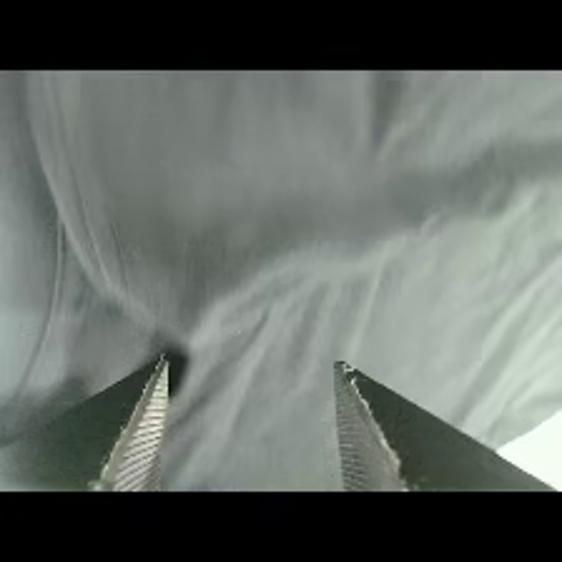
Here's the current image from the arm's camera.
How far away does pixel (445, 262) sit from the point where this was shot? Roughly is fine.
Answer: Approximately 29 cm.
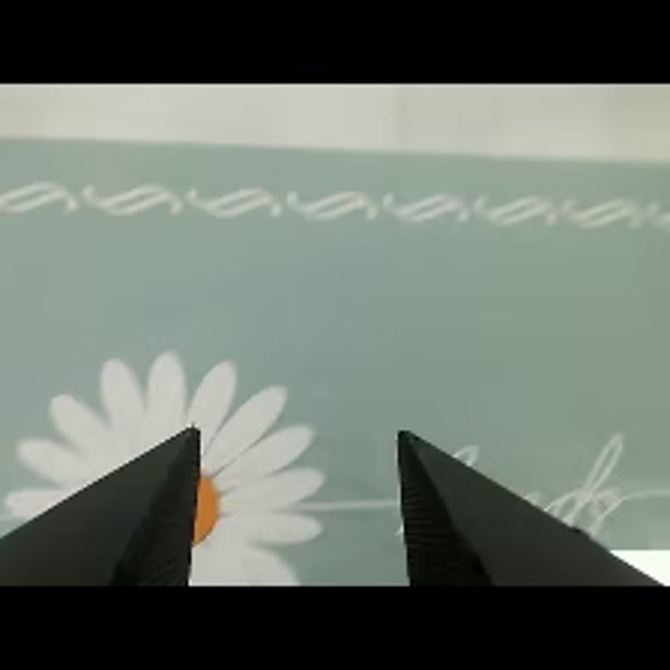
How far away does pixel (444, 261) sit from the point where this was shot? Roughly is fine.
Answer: Approximately 28 cm.
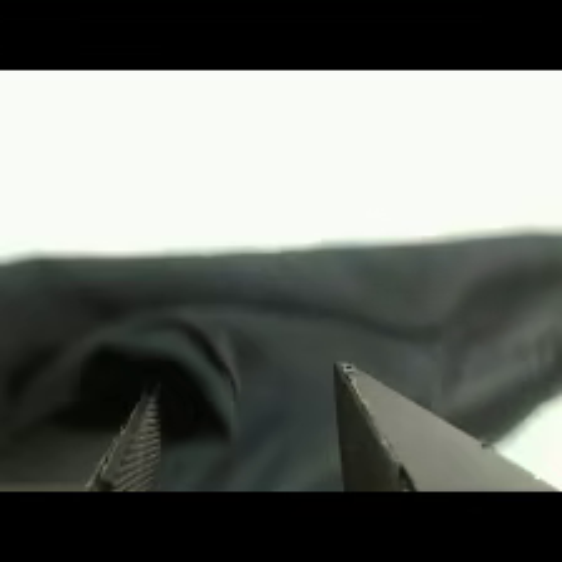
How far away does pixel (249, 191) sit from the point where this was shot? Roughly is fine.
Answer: Approximately 22 cm.
